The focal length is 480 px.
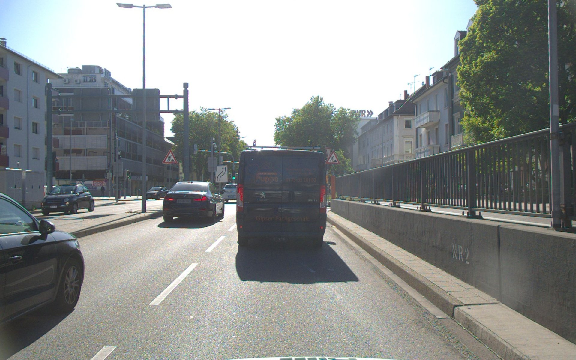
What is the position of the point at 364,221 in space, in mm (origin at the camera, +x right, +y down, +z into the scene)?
(2149, 1257, 14520)

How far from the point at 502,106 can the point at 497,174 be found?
1801 cm

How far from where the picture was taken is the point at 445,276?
693cm

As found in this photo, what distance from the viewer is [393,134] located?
7195cm

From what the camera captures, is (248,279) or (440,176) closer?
(248,279)

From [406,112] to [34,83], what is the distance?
49134 mm

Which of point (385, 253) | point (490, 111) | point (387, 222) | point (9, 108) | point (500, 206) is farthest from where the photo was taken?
point (9, 108)

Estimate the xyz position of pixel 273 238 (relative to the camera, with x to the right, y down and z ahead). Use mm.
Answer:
(-402, 1253, 10312)

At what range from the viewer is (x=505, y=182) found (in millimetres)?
6232

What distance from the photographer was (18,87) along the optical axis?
50.6 m

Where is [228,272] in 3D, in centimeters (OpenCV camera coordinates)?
(-106, 151, 801)

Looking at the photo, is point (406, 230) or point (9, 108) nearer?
point (406, 230)

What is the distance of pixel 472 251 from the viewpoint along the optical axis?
6416mm

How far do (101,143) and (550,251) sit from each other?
3193 inches

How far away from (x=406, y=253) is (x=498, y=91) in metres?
15.8

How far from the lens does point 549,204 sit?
5144mm

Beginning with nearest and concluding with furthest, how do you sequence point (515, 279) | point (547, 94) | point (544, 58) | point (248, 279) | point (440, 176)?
point (515, 279)
point (248, 279)
point (440, 176)
point (544, 58)
point (547, 94)

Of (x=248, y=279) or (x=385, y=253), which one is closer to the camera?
(x=248, y=279)

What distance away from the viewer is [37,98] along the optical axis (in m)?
54.7

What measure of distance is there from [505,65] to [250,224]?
49.3 feet

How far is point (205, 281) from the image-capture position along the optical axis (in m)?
7.26

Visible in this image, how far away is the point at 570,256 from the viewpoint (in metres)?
4.23

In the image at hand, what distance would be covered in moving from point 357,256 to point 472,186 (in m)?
3.34
